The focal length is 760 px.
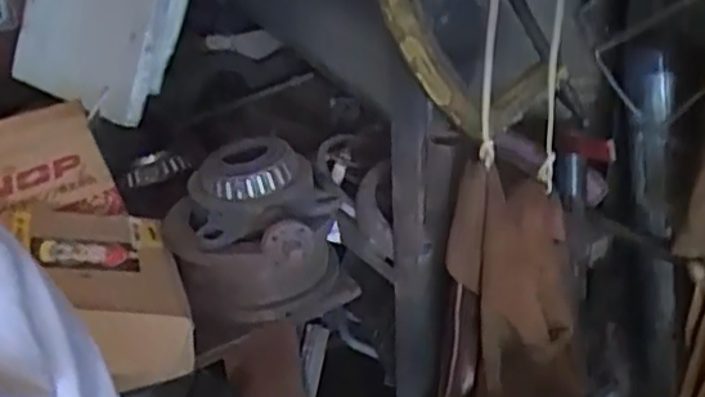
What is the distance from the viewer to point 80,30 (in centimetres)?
127.8

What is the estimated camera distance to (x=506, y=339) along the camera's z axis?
0.79 m

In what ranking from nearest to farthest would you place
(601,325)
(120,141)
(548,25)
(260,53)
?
(548,25) → (120,141) → (601,325) → (260,53)

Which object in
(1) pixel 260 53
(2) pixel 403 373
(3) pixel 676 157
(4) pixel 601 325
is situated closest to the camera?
(3) pixel 676 157

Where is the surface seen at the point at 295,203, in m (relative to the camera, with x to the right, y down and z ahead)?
(-0.071, 0.006, 0.944)

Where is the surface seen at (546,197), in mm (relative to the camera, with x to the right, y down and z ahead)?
(207, -1, 808)

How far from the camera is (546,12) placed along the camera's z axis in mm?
705

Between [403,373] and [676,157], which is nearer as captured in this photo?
[676,157]

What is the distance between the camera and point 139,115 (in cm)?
116.5

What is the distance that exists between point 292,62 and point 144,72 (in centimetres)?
38.2

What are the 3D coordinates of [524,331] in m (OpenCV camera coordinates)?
(0.177, 0.138, 0.781)

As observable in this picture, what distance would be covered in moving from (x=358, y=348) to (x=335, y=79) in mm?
484

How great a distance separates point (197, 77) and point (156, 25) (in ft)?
1.19

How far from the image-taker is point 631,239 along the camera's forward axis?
3.267 feet

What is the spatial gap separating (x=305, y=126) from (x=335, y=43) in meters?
0.20

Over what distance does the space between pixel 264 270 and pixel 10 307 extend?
26.77 inches

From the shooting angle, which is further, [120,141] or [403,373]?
[120,141]

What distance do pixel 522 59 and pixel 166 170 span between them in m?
0.56

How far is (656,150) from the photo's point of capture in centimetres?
92.6

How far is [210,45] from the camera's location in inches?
61.92

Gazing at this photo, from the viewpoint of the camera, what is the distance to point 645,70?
919mm

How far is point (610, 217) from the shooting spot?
41.47 inches

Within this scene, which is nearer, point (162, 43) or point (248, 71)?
point (162, 43)
